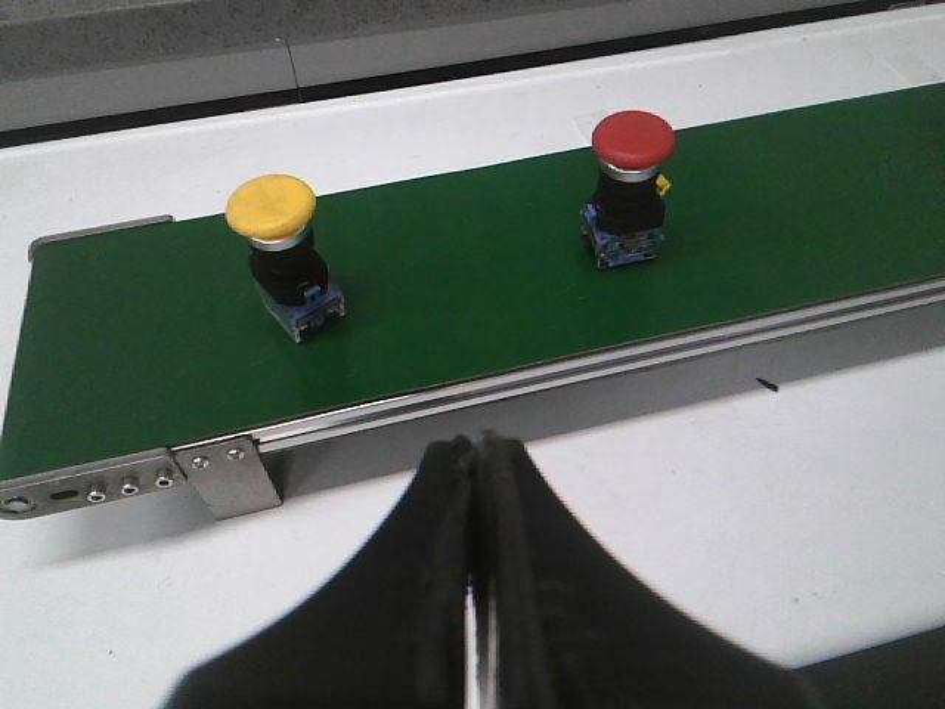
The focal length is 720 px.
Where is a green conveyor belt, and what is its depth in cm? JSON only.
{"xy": [152, 347], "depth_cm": 35.5}
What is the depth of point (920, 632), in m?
0.331
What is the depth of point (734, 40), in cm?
64.3
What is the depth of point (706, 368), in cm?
42.3
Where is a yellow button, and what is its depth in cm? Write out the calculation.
Position in the image: (270, 206)
Edge pixels: (228, 207), (315, 207)
Span in pixels = 315 - 228 = 87 px
Physical span ≈ 3.6 cm
Depth = focal length × physical span / span in pixels = 720 × 3.6 / 87 = 29.8 cm
